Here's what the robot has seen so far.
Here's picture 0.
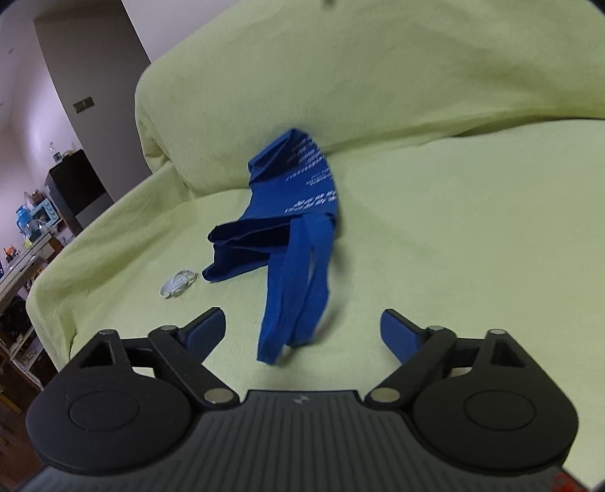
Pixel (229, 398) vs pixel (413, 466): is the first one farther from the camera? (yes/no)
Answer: yes
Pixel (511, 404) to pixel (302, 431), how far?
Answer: About 2.1 inches apart.
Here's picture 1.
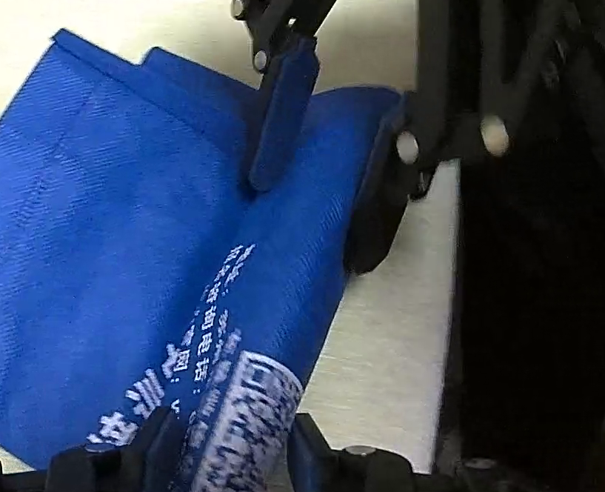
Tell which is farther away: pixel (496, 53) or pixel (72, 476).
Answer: I'd go with pixel (496, 53).
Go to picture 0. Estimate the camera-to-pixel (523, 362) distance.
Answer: The depth is 2.6 inches.
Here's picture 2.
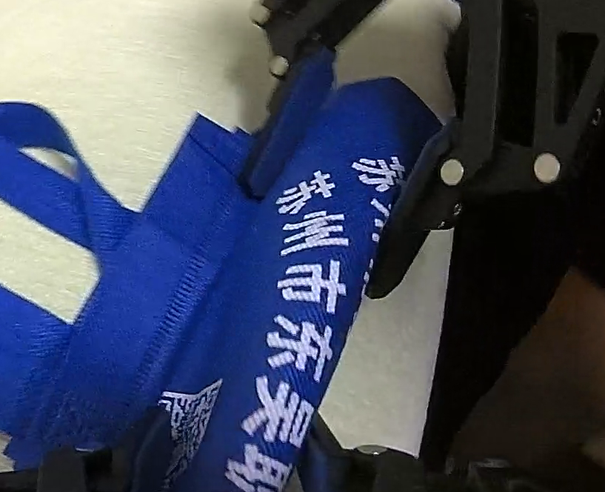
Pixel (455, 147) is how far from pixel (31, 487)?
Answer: Close to 4.7 inches.
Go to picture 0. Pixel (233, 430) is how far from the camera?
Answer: Roughly 2.1 inches.
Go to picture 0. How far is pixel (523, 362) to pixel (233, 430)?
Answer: I'd say 3.3 inches.
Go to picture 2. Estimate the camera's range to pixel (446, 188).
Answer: 5.3 inches.
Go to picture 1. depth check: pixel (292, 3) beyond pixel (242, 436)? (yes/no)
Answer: yes
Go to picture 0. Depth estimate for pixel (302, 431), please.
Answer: Depth: 2.1 inches.
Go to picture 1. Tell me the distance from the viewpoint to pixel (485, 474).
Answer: Somewhere near 3.8 inches.
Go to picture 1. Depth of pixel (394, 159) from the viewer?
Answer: 5.9 inches from the camera.
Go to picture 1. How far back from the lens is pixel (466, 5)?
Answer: The depth is 5.0 inches.
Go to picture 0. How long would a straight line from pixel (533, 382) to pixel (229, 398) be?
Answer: The distance is about 3.2 inches.
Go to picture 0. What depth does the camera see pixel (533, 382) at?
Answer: About 2.1 inches.
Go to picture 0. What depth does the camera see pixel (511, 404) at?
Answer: Maybe 2.0 inches.
